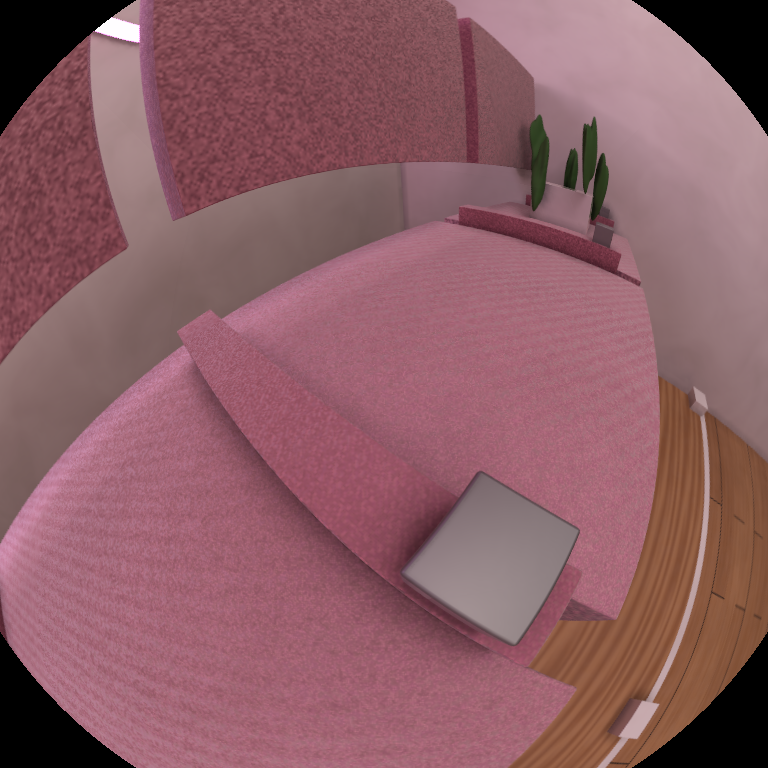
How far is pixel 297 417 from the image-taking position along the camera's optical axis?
0.187 meters

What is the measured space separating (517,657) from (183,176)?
19.14 inches

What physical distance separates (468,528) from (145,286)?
1.271 m

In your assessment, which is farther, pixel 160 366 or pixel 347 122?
pixel 160 366

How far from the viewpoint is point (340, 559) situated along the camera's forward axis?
6.66 inches

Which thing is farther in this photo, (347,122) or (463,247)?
(463,247)

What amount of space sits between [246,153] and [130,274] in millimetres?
937

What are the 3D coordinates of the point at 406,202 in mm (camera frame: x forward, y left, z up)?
(1608, -155, 1248)

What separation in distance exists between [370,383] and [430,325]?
0.125m

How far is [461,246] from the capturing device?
1.874 ft

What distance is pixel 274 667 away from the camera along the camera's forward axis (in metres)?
0.107

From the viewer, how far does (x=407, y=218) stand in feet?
5.560

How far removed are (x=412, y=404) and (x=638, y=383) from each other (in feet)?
0.999

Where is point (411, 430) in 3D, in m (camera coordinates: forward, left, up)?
(0.244, -0.025, -0.042)

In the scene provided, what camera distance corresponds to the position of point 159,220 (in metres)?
0.677

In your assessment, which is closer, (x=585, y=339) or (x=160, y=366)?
(x=585, y=339)

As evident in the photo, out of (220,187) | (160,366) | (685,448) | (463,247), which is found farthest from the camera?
(685,448)

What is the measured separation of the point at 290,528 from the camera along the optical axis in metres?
0.187

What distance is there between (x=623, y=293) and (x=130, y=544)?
2.935ft

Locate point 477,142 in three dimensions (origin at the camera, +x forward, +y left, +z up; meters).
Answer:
(0.548, -0.271, 0.700)

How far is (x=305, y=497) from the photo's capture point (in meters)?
0.146

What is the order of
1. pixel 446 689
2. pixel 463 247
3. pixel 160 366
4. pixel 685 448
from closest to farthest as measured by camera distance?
pixel 446 689
pixel 160 366
pixel 463 247
pixel 685 448

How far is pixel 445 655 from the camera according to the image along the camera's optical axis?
4.47 inches
